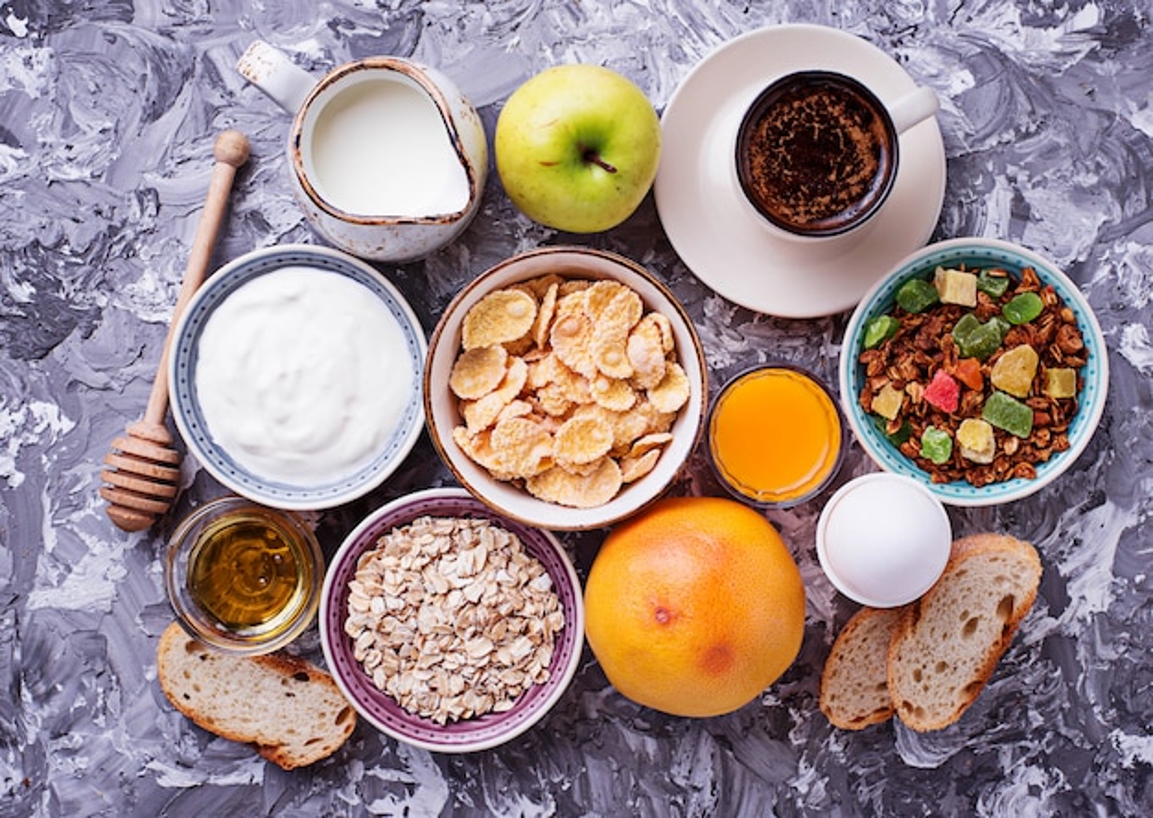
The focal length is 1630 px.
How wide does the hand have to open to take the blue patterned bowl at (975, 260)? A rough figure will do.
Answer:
Approximately 117 mm.
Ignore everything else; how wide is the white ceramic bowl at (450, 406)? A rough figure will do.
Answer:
Approximately 120 mm.
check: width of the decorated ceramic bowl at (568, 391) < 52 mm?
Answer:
No.
